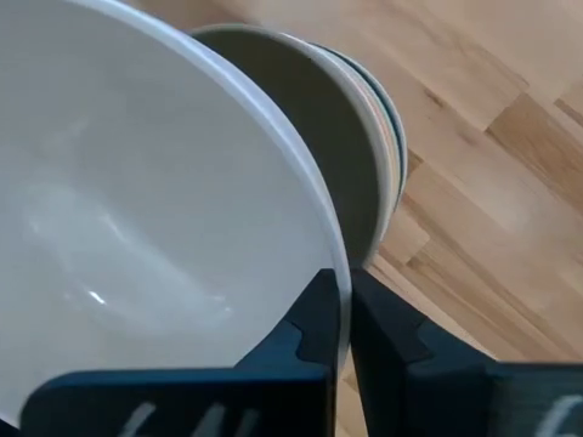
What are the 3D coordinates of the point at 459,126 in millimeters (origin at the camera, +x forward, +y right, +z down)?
(300, 131, -71)

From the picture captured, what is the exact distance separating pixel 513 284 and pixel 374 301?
0.291 m

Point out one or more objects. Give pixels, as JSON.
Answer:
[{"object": "olive-grey bowl", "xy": [337, 134]}]

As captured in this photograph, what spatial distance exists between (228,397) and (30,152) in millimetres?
140

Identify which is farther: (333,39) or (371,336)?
(333,39)

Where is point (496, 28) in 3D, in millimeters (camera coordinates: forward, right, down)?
(273, 146, -135)

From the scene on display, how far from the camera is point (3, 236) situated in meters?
0.148

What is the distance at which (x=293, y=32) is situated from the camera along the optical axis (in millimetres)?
327

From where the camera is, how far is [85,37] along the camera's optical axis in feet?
0.363

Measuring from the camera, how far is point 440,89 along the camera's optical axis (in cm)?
29.8

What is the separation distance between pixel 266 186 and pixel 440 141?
0.759 ft

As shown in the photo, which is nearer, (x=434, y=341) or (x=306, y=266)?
(x=434, y=341)

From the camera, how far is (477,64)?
28.4 cm

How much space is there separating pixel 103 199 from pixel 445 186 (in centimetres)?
25.7

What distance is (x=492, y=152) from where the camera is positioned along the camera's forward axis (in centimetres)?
29.6

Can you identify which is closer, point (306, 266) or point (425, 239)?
point (306, 266)

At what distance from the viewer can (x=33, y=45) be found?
0.115m

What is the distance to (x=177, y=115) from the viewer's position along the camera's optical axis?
0.124m
